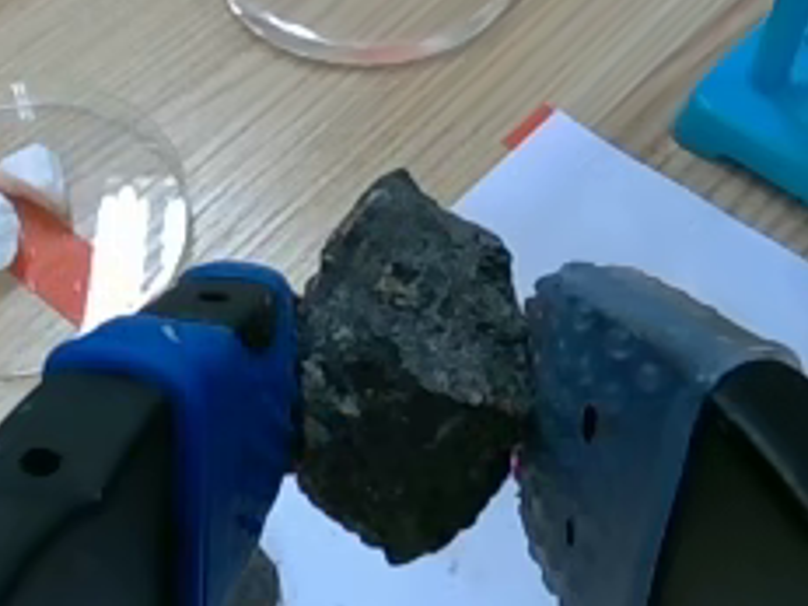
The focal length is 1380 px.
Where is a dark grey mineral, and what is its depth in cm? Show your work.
Pixel: (417, 341)
Edge pixels: (301, 365), (524, 370)
Size in the image = √((524 − 301)² + (370 − 365)²) = 223 px
Actual size ≈ 2.2 cm
Distance = focal length × actual size / size in the image = 1380 × 2.2 / 223 = 13.6 cm
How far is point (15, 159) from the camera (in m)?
0.35
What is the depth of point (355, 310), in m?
0.14
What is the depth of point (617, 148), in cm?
35.6
